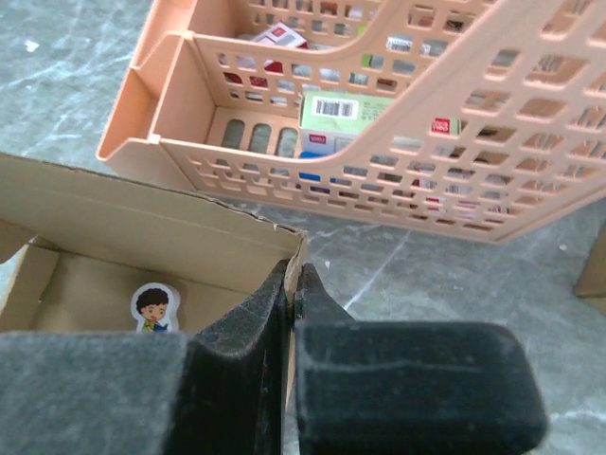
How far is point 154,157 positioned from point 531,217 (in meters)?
0.251

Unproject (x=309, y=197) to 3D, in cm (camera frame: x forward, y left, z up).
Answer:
(29.1, 0.1, 2.1)

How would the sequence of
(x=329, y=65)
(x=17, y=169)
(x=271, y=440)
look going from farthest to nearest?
(x=329, y=65)
(x=17, y=169)
(x=271, y=440)

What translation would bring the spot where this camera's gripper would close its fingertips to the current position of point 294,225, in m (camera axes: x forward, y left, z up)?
(0.156, 0.010, 0.017)

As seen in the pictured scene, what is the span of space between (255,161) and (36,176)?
113mm

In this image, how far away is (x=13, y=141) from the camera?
32.8 centimetres

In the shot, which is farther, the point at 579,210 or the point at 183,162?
the point at 579,210

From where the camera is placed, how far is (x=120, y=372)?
0.032 metres

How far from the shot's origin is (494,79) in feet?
0.423

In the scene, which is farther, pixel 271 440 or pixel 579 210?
pixel 579 210

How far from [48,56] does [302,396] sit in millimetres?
443

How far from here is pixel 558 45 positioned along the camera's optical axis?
0.363 feet

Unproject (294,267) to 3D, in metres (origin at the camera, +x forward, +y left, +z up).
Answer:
(0.130, 0.006, -0.015)

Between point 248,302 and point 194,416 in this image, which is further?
point 248,302

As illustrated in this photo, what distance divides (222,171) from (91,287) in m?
0.140

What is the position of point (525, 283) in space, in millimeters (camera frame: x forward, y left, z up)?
(291, -170, -47)

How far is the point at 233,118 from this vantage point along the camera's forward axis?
1.073ft

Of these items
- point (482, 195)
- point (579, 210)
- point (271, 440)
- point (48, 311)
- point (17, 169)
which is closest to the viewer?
point (271, 440)

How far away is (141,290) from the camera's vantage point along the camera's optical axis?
269 millimetres

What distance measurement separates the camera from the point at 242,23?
334mm

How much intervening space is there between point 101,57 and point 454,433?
42.4 centimetres

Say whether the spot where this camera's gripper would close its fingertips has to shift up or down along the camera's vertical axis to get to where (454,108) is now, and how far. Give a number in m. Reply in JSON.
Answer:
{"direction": "up", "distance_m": 0.063}

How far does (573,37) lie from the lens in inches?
4.21

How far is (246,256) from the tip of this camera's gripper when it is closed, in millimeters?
52

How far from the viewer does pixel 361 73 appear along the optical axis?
254mm

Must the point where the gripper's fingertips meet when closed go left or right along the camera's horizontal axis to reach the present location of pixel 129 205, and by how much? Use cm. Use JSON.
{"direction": "left", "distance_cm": 7.9}

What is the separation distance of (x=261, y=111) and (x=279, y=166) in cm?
11.5
